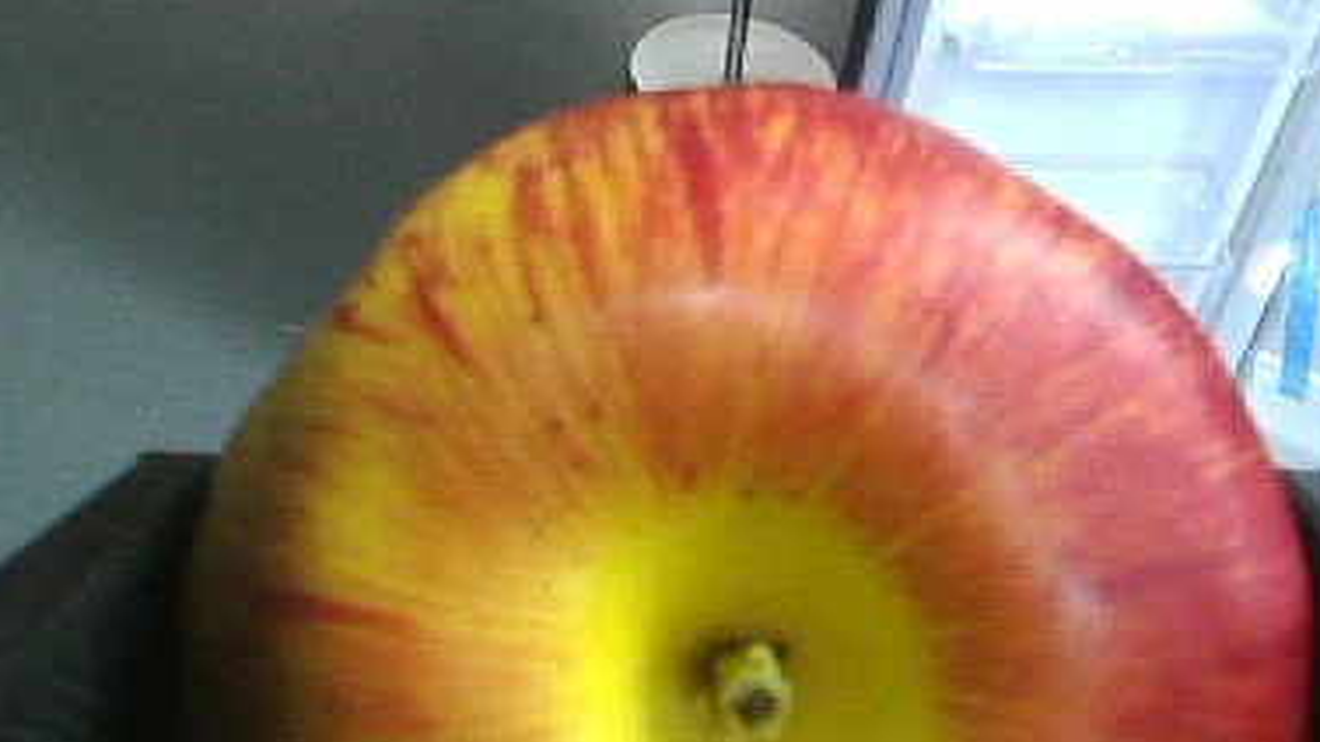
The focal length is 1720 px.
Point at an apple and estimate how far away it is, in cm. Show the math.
Location: (747, 614)
Opposite edges: (190, 568), (1300, 568)
Size in the image = 1300 − 190 = 1110 px
Real size ≈ 6.4 cm
Depth = focal length × real size ÷ size in the image = 1720 × 6.4 ÷ 1110 = 9.9 cm
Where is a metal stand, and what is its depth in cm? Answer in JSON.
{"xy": [702, 50], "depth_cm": 230.6}
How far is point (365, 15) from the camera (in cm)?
230.5
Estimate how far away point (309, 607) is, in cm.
9.4
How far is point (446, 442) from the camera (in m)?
0.096
